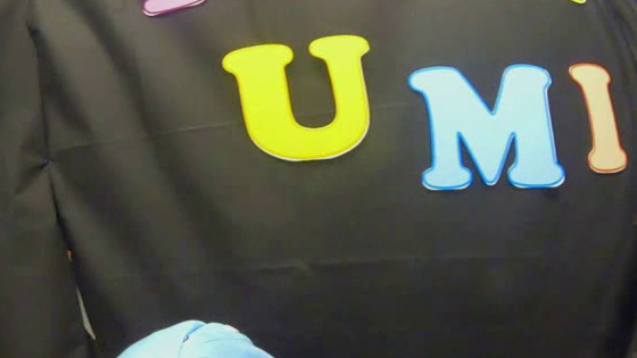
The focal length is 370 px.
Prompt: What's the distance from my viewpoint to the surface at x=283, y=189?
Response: 34.3 in

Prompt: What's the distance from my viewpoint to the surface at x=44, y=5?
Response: 28.0 in

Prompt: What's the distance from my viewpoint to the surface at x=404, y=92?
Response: 32.7 in

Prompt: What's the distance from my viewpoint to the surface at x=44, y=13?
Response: 28.0 in

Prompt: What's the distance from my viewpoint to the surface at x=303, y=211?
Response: 34.4 in

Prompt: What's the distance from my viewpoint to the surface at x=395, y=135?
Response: 33.4 in

